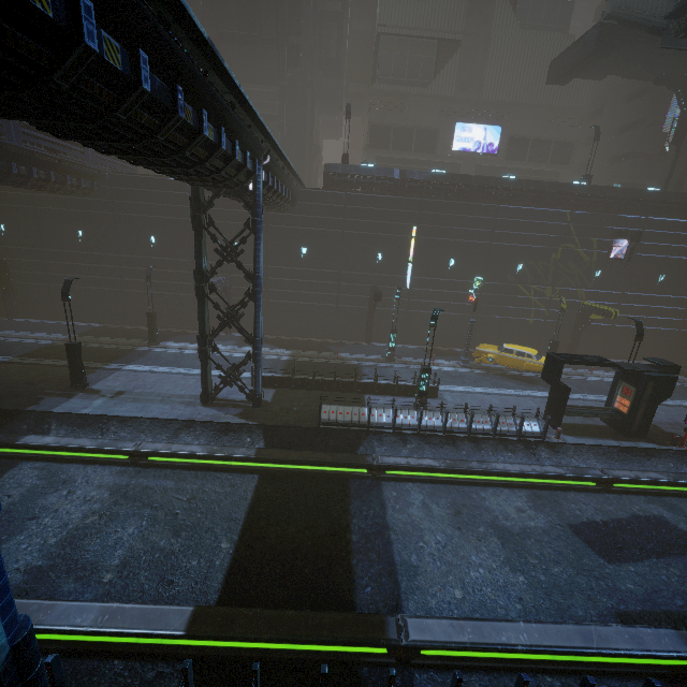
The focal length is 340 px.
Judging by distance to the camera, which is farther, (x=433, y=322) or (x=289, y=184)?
(x=289, y=184)

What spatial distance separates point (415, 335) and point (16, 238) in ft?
110

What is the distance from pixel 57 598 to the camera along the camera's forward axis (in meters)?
9.06

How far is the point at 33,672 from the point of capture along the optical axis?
14.1 feet

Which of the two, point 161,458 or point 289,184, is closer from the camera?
point 161,458

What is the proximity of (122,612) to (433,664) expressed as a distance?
7.47m

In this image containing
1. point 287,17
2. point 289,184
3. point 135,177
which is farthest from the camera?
point 287,17

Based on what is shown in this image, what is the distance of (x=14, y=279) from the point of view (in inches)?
1112

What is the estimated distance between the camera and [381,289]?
94.3 ft

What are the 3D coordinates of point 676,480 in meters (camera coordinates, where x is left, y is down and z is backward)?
(-14.37, 5.90, -14.80)

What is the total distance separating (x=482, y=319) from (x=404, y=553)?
2277cm

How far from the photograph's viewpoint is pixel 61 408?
630 inches

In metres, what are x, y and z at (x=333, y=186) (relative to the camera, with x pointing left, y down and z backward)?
(0.80, -12.40, -27.08)

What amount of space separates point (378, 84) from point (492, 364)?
1285 inches

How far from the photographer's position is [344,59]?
4256 centimetres

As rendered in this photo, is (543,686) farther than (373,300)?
No

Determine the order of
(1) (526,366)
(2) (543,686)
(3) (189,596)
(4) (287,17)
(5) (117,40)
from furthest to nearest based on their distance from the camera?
(4) (287,17), (1) (526,366), (3) (189,596), (2) (543,686), (5) (117,40)

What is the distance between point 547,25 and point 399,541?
51.5m

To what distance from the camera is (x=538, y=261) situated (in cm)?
2841

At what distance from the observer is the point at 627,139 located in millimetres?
36719

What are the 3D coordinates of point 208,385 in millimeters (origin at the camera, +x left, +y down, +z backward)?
(6784, 2135, -17297)

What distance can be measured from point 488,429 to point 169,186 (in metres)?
27.8

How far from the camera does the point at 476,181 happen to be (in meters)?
27.3
